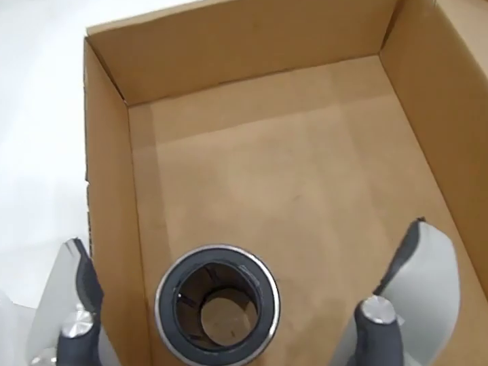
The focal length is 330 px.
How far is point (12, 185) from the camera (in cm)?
24.2
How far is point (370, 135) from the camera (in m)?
0.23
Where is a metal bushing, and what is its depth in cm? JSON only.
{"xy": [214, 316], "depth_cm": 19.4}
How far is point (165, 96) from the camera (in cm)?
25.0
